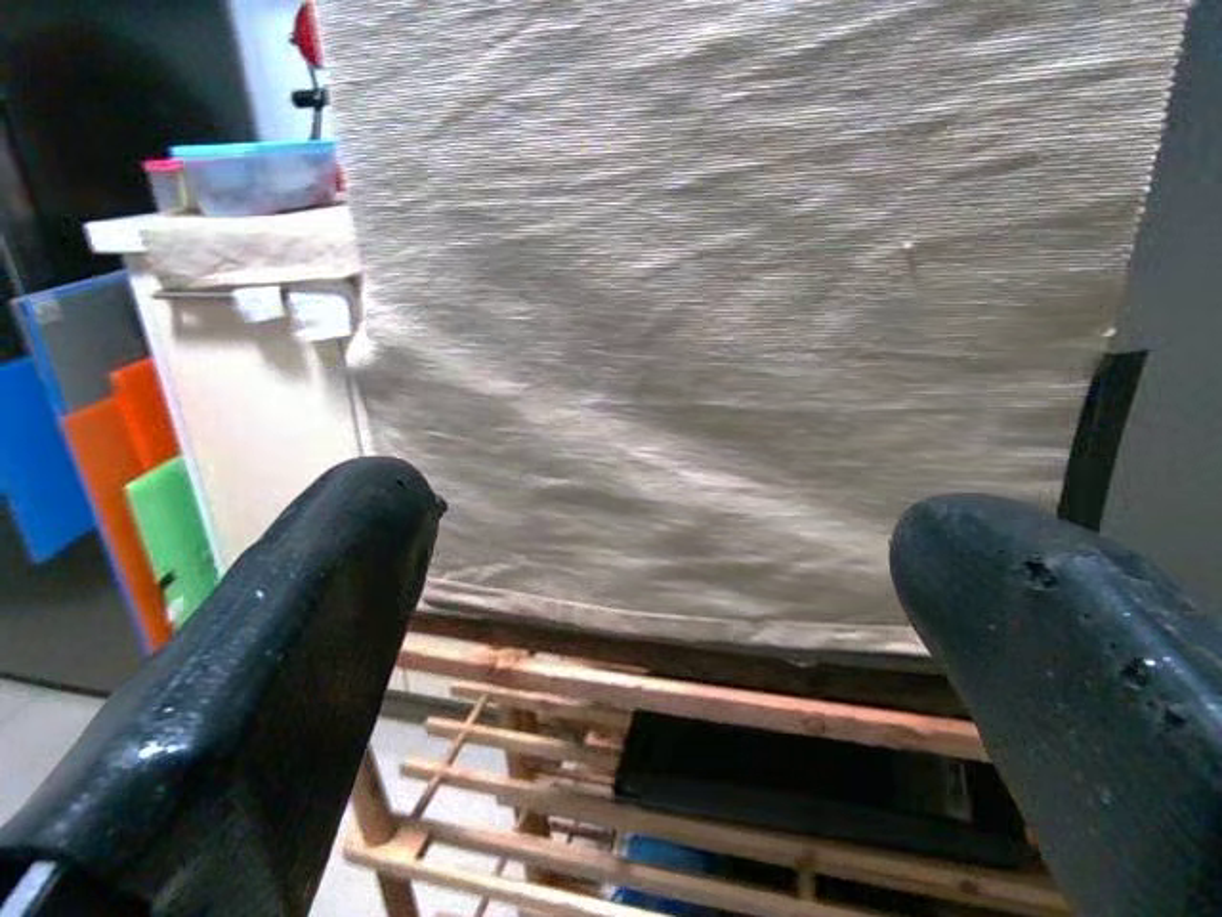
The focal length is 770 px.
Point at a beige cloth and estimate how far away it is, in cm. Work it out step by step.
Location: (764, 306)
Opposite edges: (367, 313), (1116, 313)
Apparent size = 1116 - 367 = 749 px
Physical size: about 27.8 cm
Depth = focal length * physical size / apparent size = 770 * 27.8 / 749 = 28.6 cm
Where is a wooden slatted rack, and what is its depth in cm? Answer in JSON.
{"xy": [688, 698], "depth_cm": 33.9}
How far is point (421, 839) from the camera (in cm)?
52.3
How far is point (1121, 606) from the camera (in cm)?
6.5
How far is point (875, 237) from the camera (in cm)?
25.3
